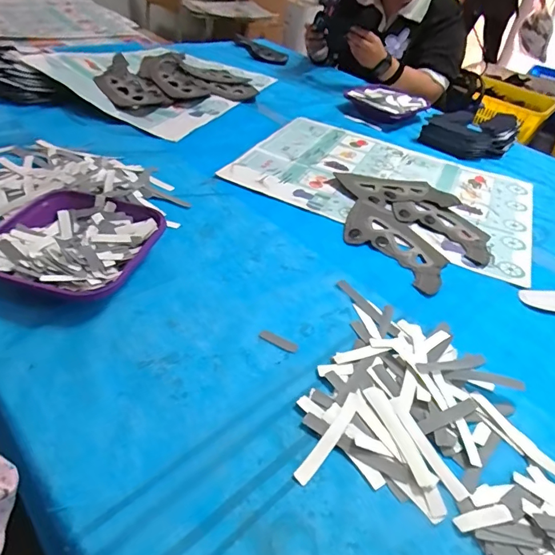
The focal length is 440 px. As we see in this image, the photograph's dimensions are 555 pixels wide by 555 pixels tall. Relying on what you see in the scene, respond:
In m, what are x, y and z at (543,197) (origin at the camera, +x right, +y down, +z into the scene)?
(0.532, -0.160, 0.869)

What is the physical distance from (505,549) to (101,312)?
1.467 ft

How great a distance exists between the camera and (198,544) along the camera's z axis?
1.108 ft

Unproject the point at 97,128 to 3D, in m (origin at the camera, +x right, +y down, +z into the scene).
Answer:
(-0.350, -0.291, 0.847)

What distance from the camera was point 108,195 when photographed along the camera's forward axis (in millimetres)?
613

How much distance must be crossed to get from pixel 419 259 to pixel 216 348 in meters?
0.34

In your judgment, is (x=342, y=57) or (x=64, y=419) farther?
(x=342, y=57)

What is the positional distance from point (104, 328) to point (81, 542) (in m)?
0.21

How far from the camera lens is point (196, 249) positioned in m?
0.61

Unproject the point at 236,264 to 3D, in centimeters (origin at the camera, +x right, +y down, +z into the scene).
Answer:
(-5.6, -1.8, 59.3)

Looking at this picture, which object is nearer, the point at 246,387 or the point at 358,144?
the point at 246,387

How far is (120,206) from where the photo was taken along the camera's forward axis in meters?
0.60

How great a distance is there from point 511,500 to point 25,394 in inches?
17.89

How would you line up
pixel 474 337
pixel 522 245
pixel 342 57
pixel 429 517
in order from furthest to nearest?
pixel 342 57 > pixel 522 245 > pixel 474 337 > pixel 429 517

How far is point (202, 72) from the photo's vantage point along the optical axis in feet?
3.88

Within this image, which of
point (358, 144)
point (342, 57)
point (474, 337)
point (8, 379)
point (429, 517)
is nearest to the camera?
point (429, 517)

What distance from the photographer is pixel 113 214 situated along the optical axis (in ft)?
1.95

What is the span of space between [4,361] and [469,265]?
24.09 inches

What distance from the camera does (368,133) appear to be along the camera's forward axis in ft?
3.39

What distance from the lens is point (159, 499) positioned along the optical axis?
357 millimetres

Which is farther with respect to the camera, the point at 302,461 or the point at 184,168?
the point at 184,168

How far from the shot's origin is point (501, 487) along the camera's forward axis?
392 millimetres

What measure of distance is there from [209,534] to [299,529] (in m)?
0.07
